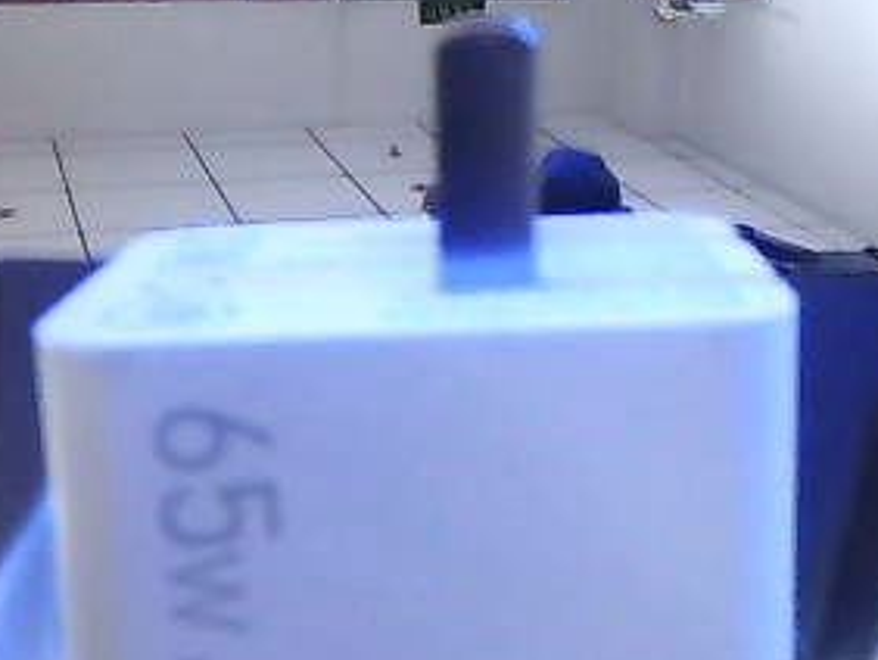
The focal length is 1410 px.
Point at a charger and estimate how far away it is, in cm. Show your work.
Position in the image: (418, 571)
Edges: (54, 498), (795, 498)
Size in pixels = 795 − 54 = 741 px
Physical size ≈ 4.1 cm
Depth = focal length × physical size ÷ size in pixels = 1410 × 4.1 ÷ 741 = 7.8 cm
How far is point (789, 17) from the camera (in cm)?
587.7
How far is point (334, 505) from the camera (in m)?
0.077
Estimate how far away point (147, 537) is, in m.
0.076
